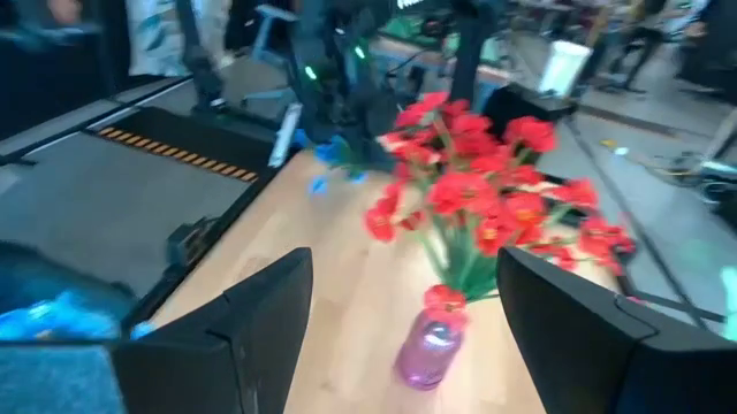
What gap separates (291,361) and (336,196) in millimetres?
707

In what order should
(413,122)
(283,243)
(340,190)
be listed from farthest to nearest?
(340,190) > (283,243) > (413,122)

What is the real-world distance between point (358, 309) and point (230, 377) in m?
0.519

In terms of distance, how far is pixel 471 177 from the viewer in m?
0.279

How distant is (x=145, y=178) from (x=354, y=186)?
173.8 centimetres

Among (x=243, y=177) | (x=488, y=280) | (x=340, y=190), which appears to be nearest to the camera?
(x=488, y=280)

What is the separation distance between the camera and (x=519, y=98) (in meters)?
2.729

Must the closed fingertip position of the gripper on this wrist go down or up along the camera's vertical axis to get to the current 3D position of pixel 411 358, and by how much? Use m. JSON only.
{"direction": "down", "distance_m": 0.176}

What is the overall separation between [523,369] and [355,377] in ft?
0.806

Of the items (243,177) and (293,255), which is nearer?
(293,255)

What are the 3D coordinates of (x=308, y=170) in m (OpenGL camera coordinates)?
(-0.135, 0.077, -0.850)

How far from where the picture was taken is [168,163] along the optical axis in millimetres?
2224

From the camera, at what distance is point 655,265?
2.365m

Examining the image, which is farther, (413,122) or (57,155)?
(57,155)

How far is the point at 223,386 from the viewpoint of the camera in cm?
5.5

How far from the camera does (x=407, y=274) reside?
64.0cm

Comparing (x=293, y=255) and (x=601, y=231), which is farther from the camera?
(x=601, y=231)

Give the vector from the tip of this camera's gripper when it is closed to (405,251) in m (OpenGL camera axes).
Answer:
(0.061, -0.068, -0.578)

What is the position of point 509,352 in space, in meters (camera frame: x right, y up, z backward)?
(0.210, -0.219, -0.547)

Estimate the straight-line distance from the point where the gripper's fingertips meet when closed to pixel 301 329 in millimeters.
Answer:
34

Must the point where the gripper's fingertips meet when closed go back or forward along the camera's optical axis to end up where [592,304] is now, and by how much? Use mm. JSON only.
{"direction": "back", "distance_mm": 38}

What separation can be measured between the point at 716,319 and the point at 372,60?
259.9cm

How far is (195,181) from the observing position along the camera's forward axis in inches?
84.04

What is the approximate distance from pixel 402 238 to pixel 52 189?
2.018m

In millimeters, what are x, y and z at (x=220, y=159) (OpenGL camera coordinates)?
(-933, 289, -2362)

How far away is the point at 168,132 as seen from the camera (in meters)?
2.511

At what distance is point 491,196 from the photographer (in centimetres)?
27.8
